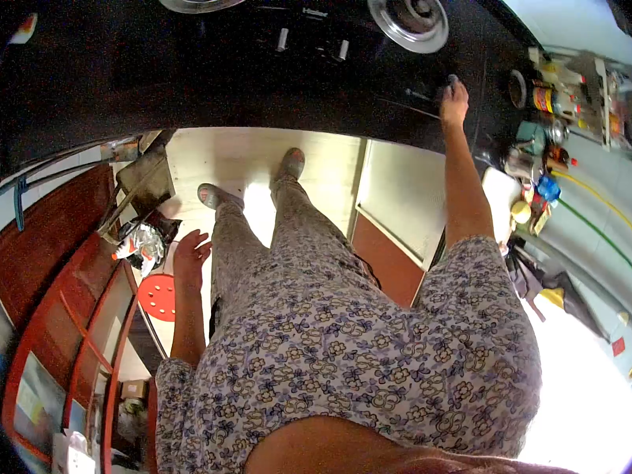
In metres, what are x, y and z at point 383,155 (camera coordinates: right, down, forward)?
(0.326, -0.395, 1.096)

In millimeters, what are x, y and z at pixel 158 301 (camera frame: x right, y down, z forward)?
(-790, 316, 995)

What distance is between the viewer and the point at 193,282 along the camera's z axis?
1.312ft

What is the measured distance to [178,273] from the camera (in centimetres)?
38.5

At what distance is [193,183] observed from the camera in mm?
1119

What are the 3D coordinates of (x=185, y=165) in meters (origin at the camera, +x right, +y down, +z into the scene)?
(-0.643, -0.355, 1.035)

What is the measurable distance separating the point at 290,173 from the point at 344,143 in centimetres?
42.0

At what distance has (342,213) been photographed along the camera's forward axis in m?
1.494

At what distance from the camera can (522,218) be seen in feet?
2.137

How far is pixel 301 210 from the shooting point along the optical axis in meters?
0.678

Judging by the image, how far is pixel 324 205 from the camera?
1.485 metres

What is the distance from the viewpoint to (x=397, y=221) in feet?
3.450

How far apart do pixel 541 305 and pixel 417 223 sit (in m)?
0.686

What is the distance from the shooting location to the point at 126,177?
35.51 inches
